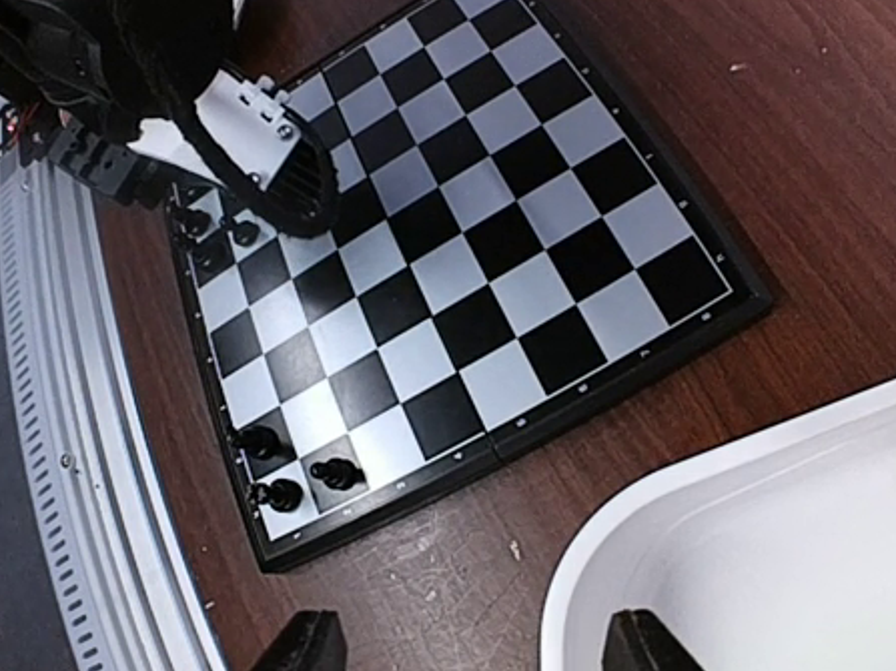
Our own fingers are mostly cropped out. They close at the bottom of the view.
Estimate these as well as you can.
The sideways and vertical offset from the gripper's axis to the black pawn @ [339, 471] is 2 inches left and 5 inches down.
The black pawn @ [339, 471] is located 9 inches from the end effector's fingertips.
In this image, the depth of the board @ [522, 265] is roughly 13 inches.
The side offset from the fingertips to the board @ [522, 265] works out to 1 inch right.
